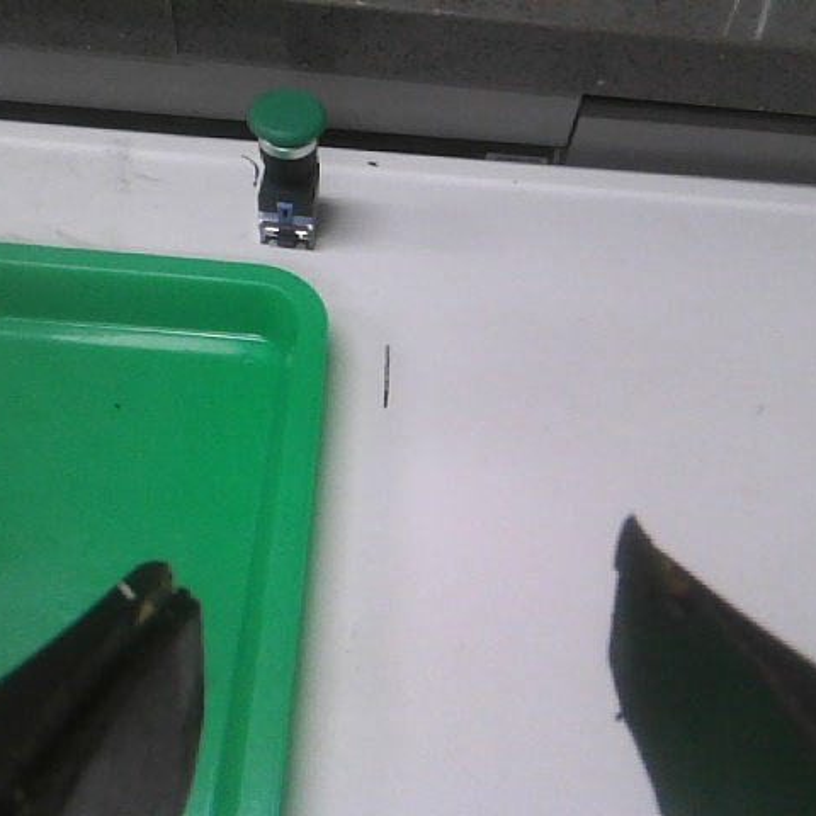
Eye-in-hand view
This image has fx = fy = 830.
<question>How should I move — left/right, up/down — so the gripper aims at the green button at [284, 118]?
a. right by 5.3 cm, down by 5.1 cm
b. left by 5.3 cm, up by 5.1 cm
c. left by 5.3 cm, down by 5.1 cm
d. right by 5.3 cm, up by 5.1 cm</question>
<answer>b</answer>
<question>Along the tool's pointing axis, how far past the tip is the green button at [284, 118]?
a. 14.7 cm
b. 32.4 cm</question>
<answer>b</answer>
